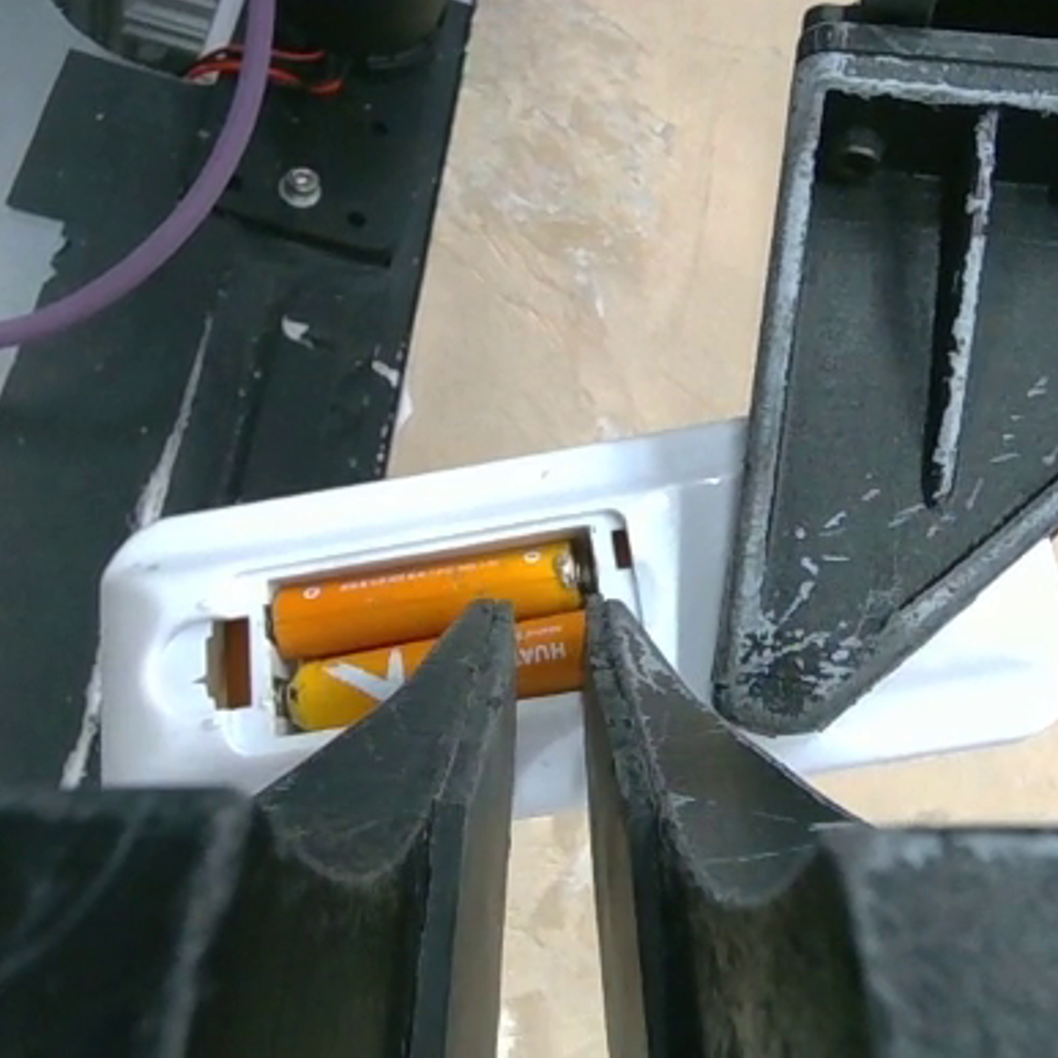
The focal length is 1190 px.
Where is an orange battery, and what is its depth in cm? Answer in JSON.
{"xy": [351, 613], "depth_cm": 15.9}
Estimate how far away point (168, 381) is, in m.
0.344
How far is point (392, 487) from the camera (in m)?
0.167
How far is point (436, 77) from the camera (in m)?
0.428
